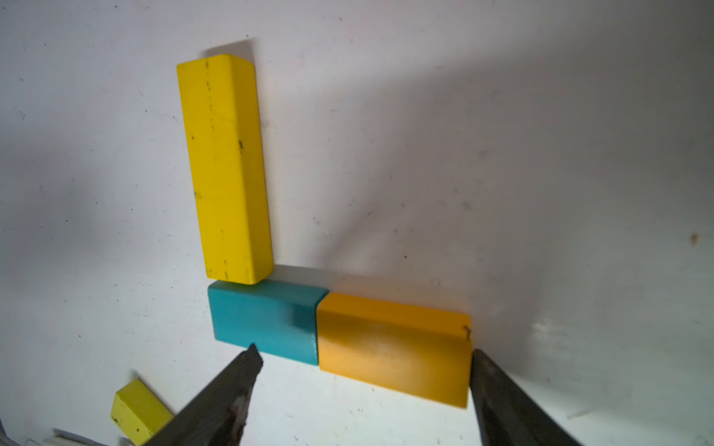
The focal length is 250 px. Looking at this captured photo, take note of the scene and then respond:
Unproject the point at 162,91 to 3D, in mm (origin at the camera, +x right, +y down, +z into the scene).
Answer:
(-96, -60, 124)

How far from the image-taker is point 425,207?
95 millimetres

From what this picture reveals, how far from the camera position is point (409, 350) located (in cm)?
9.4

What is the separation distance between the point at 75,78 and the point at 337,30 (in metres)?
0.16

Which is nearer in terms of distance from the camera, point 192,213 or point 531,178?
point 531,178

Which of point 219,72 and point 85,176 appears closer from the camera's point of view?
point 219,72

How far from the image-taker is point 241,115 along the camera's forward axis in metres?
0.10

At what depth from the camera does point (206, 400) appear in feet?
0.24

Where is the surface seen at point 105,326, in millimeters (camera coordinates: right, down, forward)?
(-186, 73, 185)

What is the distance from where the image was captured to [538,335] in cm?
9.2

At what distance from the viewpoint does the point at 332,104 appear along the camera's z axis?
0.318 feet

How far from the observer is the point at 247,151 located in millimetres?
103

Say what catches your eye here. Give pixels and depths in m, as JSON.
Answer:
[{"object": "teal block", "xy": [267, 320], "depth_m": 0.114}, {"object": "orange-yellow block", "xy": [394, 347], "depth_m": 0.096}, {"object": "yellow block", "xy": [226, 169], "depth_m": 0.104}]

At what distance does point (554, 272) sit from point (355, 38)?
0.340 ft

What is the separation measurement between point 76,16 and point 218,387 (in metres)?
0.19

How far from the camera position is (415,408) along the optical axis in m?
0.12

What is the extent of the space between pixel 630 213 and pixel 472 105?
5.7cm

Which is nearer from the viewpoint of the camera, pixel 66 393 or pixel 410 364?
pixel 410 364
